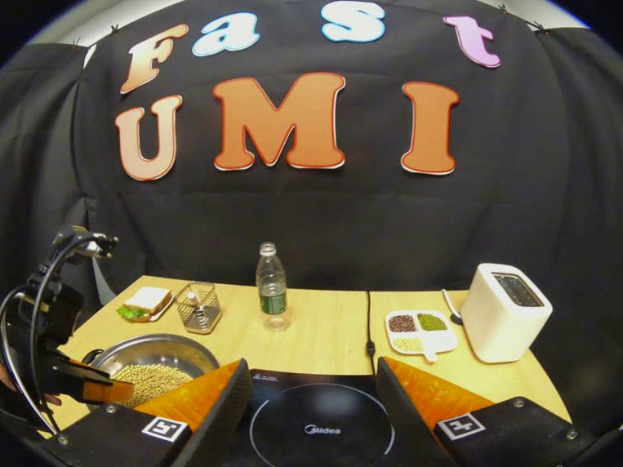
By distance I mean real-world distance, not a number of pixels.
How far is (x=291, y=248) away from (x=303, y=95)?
425 mm

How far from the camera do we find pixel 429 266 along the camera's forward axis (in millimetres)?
646

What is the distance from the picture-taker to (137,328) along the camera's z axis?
513 millimetres

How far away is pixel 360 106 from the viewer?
0.511m

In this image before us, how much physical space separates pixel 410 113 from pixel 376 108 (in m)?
0.078

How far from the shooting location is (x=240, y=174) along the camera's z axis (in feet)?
1.932

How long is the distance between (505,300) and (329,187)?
1.472 ft

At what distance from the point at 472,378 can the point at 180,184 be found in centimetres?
81.7

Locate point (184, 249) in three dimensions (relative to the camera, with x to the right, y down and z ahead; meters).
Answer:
(-0.363, 0.047, 0.684)

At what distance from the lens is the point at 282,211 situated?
62.0 cm

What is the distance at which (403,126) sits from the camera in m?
0.520

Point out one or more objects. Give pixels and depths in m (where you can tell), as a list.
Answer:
- flat glossy black cooktop (318, 431)
- pot (155, 358): 0.376 m

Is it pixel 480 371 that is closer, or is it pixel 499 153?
pixel 480 371

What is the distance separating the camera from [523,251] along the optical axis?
59.0 centimetres

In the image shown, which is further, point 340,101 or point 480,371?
point 340,101

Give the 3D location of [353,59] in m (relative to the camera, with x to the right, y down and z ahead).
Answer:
(0.094, -0.458, 0.468)

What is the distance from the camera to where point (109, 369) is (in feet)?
1.010
